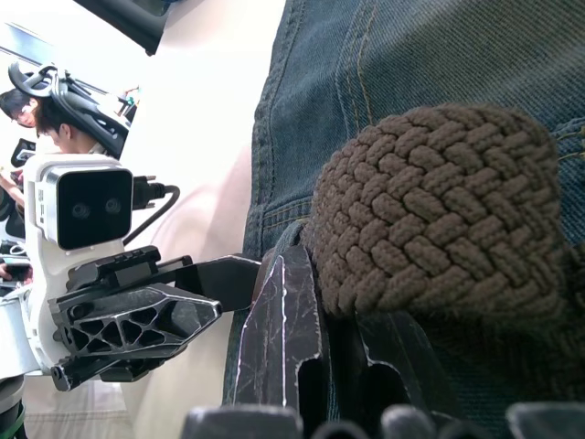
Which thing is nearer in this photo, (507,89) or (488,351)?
(488,351)

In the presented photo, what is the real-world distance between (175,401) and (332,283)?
7.90 inches

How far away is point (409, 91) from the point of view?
0.131 m

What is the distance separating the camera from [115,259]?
0.555 feet

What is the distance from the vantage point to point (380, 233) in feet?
0.207

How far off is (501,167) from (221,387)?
0.571 feet

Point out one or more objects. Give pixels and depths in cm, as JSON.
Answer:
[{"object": "woven strap", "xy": [430, 209], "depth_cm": 6.1}]

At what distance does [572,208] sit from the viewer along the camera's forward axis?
7.7cm

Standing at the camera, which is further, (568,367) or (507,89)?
(507,89)

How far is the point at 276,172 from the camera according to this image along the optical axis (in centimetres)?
19.6

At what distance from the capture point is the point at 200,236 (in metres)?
0.257

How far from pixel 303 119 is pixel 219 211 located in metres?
0.093

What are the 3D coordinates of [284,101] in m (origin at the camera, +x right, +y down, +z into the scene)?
(-0.005, -0.063, 0.198)

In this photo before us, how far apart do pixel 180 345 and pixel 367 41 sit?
14.5 centimetres

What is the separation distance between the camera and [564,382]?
0.069 meters

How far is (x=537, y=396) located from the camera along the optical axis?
2.92 inches

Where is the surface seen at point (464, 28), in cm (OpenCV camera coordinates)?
(5.6, -6.1, 11.6)

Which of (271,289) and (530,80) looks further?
(530,80)
